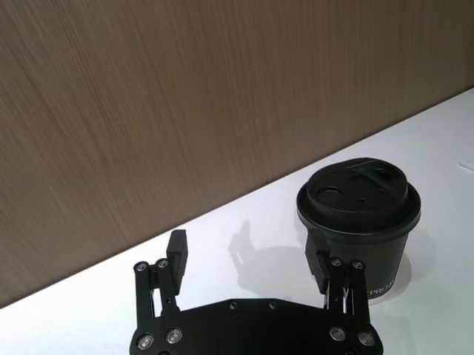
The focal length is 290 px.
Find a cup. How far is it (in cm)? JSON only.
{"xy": [361, 201], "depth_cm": 20.4}
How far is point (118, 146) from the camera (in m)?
0.333
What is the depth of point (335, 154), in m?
0.483
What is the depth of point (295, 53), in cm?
39.1
